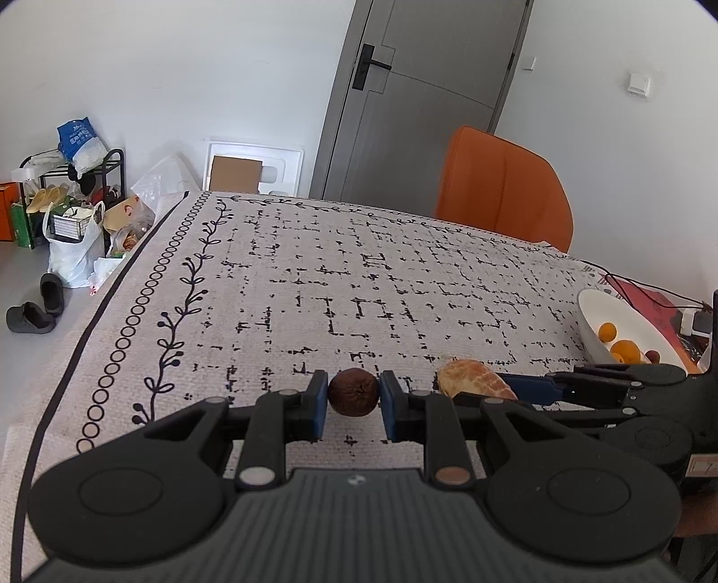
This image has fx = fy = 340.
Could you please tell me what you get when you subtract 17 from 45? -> Subtracting 17 from 45 gives 28.
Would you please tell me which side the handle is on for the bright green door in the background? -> The door is actually grey rather than bright green, and its handle is on the left side.
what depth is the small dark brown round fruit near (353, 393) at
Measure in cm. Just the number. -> 13.4
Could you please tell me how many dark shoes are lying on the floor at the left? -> Two shoes
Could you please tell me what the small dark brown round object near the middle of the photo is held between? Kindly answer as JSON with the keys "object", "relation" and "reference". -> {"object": "small dark brown round object", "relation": "between", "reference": "the two black gripper fingers"}
